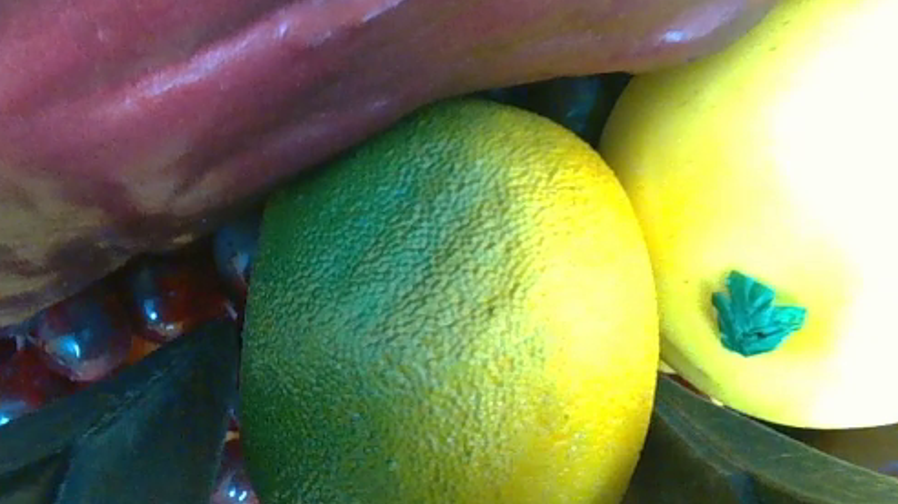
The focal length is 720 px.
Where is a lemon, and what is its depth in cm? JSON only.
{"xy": [451, 340], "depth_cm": 9.0}
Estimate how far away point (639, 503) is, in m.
0.111
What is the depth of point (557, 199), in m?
0.094
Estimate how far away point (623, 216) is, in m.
0.101
